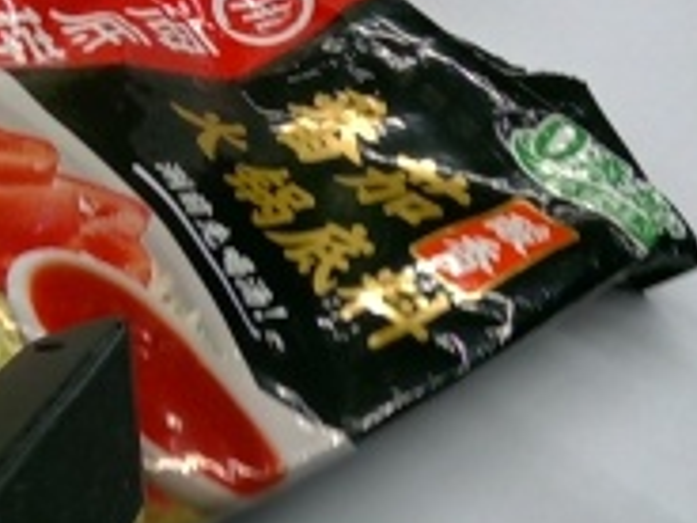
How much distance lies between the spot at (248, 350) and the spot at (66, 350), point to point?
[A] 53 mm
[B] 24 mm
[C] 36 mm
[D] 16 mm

A

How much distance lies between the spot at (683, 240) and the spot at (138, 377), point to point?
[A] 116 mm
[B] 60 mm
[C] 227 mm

A

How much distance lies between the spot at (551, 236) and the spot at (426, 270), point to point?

28 mm.

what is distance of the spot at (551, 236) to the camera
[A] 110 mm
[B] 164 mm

B

